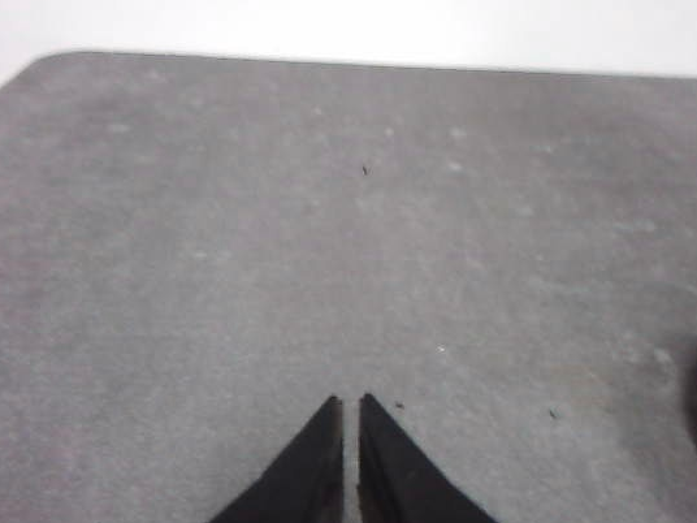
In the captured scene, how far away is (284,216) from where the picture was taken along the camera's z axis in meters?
0.411

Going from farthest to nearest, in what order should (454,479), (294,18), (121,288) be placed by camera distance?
(294,18)
(121,288)
(454,479)

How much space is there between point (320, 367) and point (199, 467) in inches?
3.01

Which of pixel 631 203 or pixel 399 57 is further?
pixel 399 57

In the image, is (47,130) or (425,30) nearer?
(47,130)

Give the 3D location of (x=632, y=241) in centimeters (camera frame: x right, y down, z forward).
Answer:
(19.6, -1.4, 40.9)

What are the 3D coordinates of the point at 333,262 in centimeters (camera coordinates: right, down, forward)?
(-0.9, 0.0, 37.0)

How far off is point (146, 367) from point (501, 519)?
0.175 meters

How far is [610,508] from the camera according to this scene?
23.9 cm

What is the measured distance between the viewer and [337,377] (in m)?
0.289

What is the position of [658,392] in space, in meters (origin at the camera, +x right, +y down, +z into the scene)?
(0.154, 0.065, 0.294)

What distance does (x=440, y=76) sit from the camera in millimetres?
678

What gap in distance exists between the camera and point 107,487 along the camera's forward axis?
0.234 m

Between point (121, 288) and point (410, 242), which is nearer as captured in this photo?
point (121, 288)

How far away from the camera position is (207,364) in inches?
11.46

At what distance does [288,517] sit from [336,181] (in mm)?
393

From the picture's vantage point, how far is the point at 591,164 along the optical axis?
1.671 ft

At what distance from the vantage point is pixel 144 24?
0.661 metres

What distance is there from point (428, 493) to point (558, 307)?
0.938 ft

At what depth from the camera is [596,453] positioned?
0.857 feet

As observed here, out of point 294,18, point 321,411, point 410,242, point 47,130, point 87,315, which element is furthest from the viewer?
point 294,18

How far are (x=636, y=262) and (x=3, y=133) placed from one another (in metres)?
0.493

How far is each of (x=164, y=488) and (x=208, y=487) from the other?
17 mm
